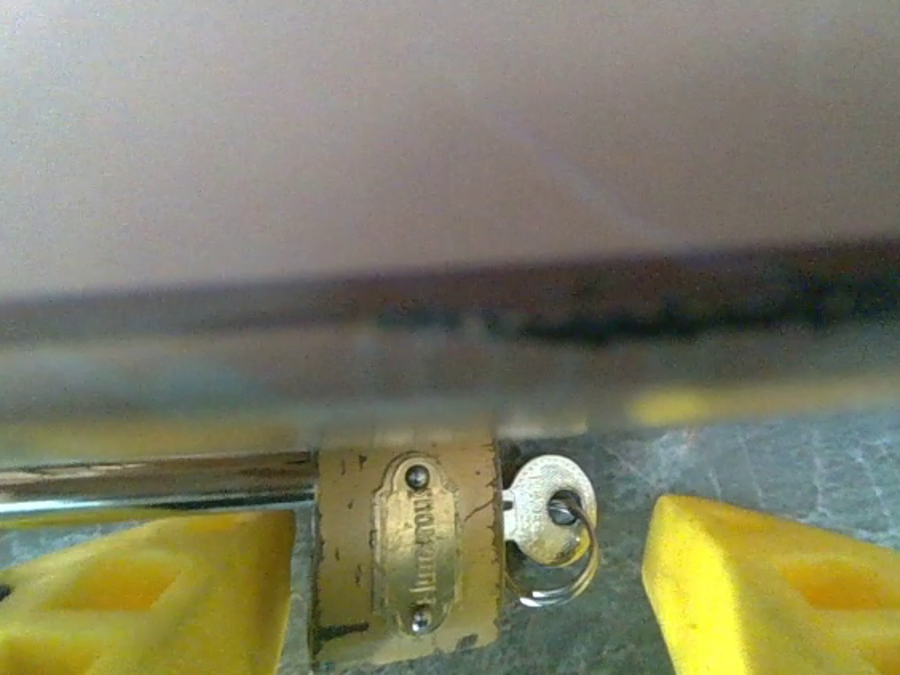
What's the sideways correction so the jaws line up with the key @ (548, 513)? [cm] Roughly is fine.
right by 1 centimeter
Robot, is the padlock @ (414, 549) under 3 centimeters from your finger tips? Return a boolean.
true
